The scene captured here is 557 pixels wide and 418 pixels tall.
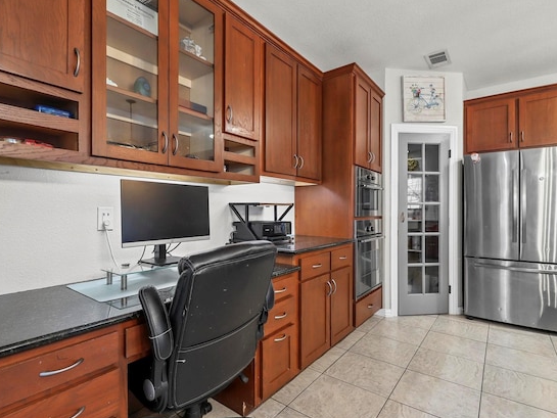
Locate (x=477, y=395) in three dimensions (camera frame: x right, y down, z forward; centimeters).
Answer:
(125, 118, 197)

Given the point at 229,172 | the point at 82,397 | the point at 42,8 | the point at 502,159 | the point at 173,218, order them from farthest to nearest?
1. the point at 502,159
2. the point at 229,172
3. the point at 173,218
4. the point at 42,8
5. the point at 82,397

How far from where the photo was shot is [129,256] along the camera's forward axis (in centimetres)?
171

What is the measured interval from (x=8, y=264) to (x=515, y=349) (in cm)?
358

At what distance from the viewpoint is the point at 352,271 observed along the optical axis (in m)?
2.82

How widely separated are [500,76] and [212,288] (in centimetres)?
406

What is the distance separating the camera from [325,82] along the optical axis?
2.99m

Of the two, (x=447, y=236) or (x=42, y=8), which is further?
(x=447, y=236)

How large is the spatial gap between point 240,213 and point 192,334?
4.66ft

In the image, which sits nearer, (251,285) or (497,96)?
(251,285)

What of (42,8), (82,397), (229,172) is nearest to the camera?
(82,397)

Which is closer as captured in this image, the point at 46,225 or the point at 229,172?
the point at 46,225

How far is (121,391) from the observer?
105 centimetres

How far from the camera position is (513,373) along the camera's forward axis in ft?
7.32

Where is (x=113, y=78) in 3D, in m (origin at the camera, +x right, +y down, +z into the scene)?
(-0.78, -0.62, 1.38)

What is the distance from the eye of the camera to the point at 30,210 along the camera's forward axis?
133 cm

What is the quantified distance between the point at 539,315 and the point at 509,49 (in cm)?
252

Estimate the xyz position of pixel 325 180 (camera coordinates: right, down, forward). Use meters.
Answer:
(0.45, -0.28, 2.97)

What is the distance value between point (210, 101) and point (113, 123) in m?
0.63

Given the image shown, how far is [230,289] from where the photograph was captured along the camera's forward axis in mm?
1123

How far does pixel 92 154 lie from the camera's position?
1281 millimetres

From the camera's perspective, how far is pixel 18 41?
106 centimetres

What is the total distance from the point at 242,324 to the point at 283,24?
2237mm
